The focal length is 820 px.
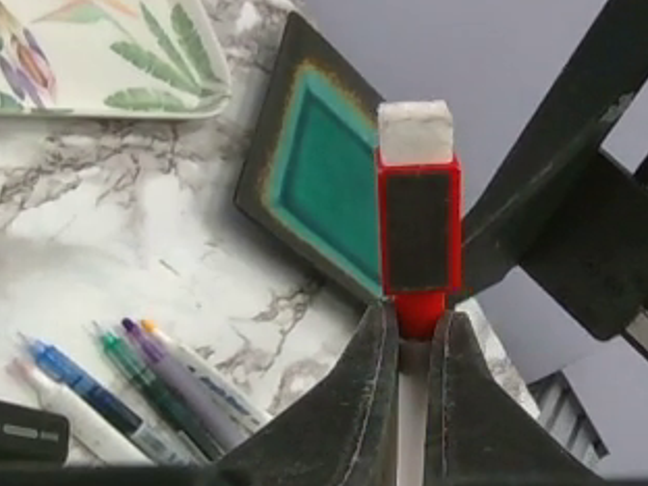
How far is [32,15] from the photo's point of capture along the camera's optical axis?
0.443 metres

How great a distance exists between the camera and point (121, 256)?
42.7 centimetres

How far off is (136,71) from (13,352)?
7.49 inches

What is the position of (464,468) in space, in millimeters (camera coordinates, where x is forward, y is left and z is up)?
(79, -14, -22)

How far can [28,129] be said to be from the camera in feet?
1.369

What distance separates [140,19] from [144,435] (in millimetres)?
255

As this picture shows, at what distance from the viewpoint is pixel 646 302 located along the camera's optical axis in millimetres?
239

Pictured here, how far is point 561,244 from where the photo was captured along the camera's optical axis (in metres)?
0.250

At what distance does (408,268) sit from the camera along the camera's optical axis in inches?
5.12

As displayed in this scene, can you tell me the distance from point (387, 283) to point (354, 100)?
0.516 m

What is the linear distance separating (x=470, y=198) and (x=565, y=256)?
0.467m

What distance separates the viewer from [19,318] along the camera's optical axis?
37.1 centimetres

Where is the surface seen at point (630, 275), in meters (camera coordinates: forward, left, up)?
(0.237, -0.093, -0.010)

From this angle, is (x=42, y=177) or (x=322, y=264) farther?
(x=322, y=264)

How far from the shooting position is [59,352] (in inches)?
14.52

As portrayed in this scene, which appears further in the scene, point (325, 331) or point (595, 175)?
point (325, 331)

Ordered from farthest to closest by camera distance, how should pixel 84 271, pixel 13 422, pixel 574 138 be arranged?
pixel 84 271, pixel 13 422, pixel 574 138

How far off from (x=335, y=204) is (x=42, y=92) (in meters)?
0.211

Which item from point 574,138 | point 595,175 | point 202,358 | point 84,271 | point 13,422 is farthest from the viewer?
point 202,358

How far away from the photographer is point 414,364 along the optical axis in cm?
11.5

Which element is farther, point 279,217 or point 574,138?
point 279,217

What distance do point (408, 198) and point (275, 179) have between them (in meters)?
0.405

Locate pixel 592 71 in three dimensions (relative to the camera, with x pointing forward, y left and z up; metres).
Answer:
(0.216, -0.074, 0.048)
